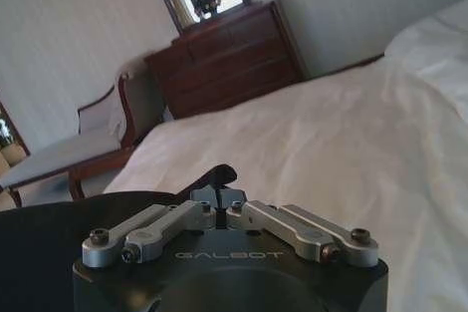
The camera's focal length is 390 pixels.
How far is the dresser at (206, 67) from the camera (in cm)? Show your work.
Real size ≈ 113.0 cm
Edges: (160, 84), (291, 37)
Apparent size = √((291 - 160)² + (84 - 37)²) = 139 px
Depth = focal length · real size / apparent size = 390 · 113.0 / 139 = 317.1 cm
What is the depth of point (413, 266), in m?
0.507
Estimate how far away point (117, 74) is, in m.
3.095
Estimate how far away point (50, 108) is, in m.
4.250
